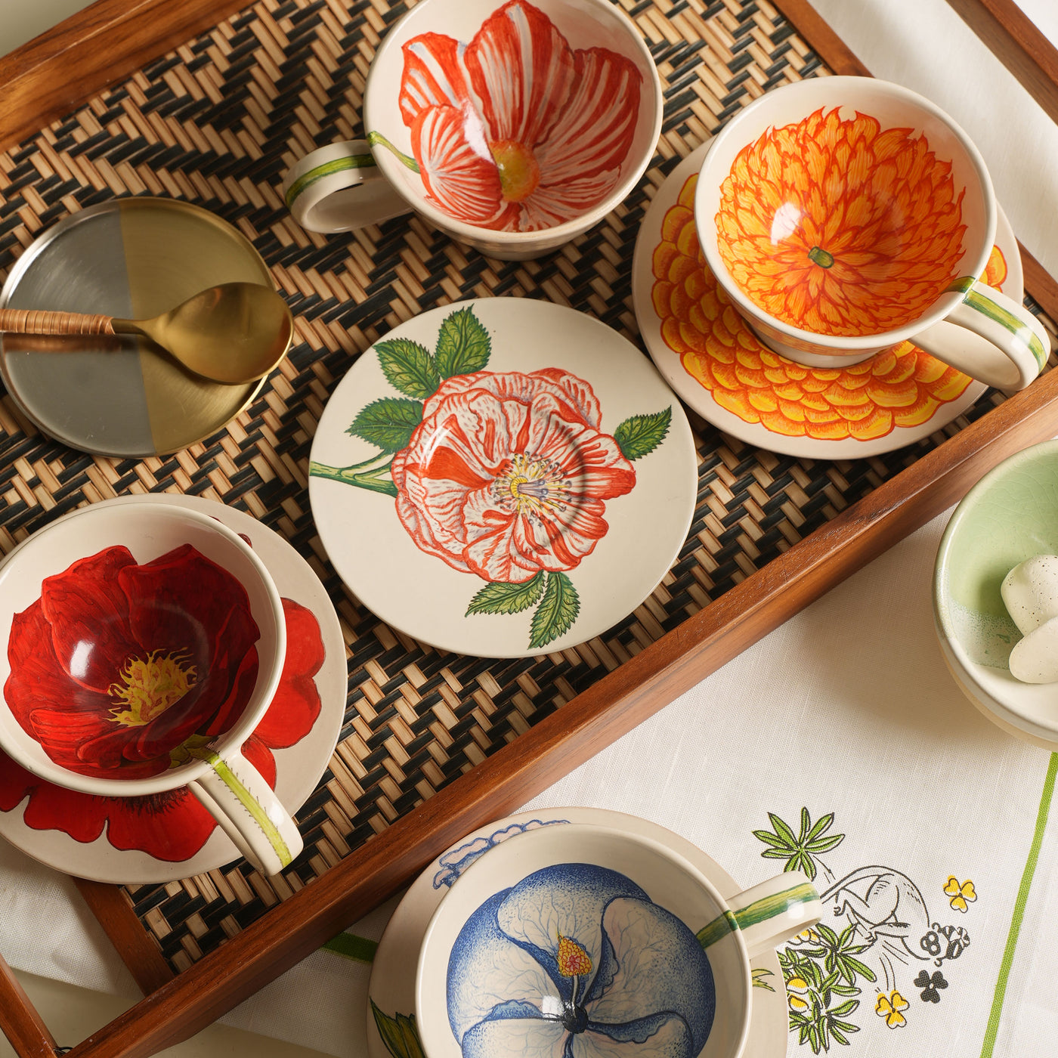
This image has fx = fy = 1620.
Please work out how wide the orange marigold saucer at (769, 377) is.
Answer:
13.3 cm
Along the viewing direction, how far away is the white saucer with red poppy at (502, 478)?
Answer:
62.5 cm
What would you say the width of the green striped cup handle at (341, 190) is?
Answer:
3.4 cm
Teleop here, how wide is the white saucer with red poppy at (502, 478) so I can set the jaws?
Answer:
14.7 cm
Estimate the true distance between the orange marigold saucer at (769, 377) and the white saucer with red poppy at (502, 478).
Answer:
11.0 cm
